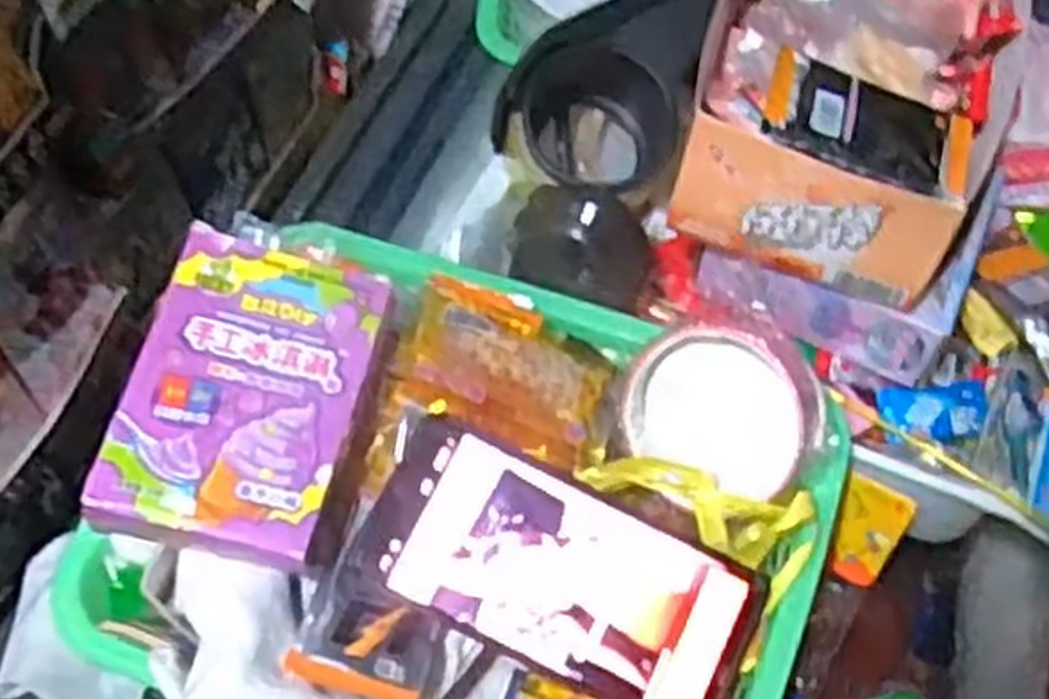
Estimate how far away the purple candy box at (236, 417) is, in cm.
49.8
